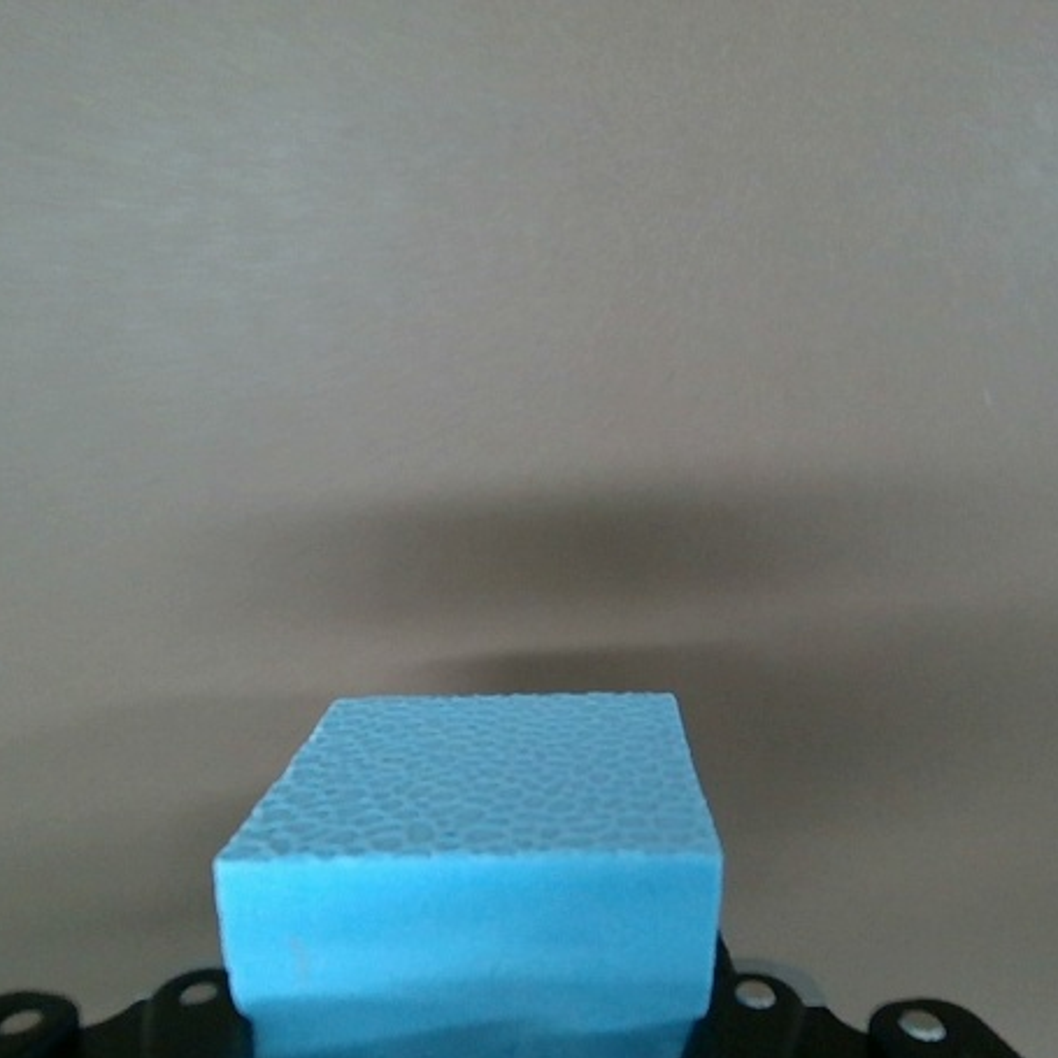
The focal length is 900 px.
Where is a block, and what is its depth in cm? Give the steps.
Pixel: (461, 866)
Endpoints: (217, 884), (718, 853)
Span in pixels = √((718 - 217)² + (884 - 853)²) = 502 px
Physical span ≈ 5.7 cm
Depth = focal length · physical span / span in pixels = 900 · 5.7 / 502 = 10.2 cm
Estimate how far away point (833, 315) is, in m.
0.219
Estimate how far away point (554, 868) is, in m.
0.102
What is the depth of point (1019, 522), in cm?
23.4
